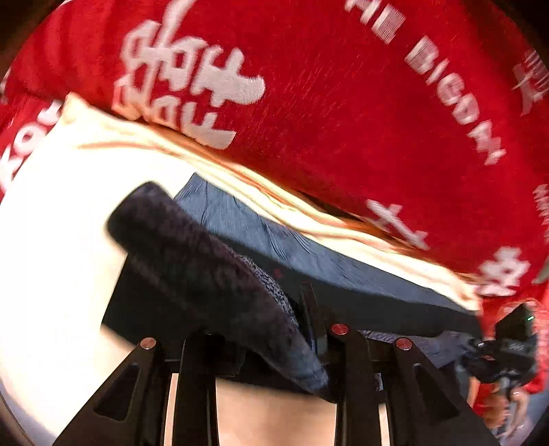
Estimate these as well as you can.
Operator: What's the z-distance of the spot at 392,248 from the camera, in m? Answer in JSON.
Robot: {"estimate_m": 0.307}
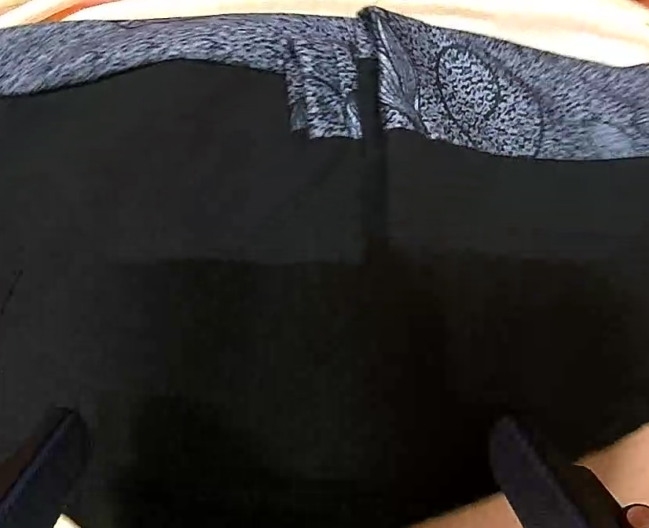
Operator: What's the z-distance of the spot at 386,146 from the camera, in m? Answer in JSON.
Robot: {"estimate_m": 0.184}
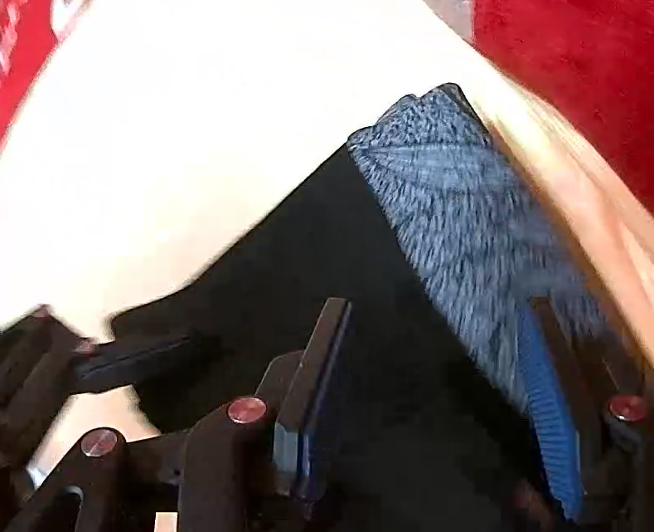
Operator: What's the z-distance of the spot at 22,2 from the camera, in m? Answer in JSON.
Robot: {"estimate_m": 0.520}
